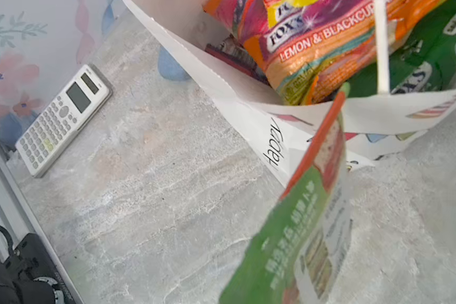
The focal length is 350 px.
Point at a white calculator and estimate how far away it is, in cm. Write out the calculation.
Position in the image: (60, 120)
Endpoints: (25, 163), (99, 75)
Size in pixels = sqrt((99 - 25)**2 + (163 - 75)**2) = 115 px
True size ~ 16.8 cm
Depth = focal length * true size / size in pixels = 350 * 16.8 / 115 = 51.1 cm
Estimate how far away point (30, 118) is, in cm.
65.7
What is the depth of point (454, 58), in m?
0.23
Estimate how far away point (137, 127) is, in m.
0.50
